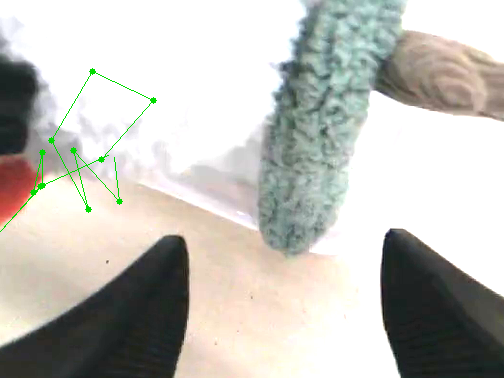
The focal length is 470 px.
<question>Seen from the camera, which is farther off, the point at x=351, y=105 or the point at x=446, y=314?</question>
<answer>The point at x=351, y=105 is farther.</answer>
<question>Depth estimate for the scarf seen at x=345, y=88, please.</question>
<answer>About 0.107 m.</answer>
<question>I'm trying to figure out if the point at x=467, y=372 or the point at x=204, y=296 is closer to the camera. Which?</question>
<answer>That would be the point at x=467, y=372.</answer>
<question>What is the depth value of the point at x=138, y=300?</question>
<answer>0.086 m.</answer>
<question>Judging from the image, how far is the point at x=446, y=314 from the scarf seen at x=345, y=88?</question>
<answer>~0.052 m</answer>
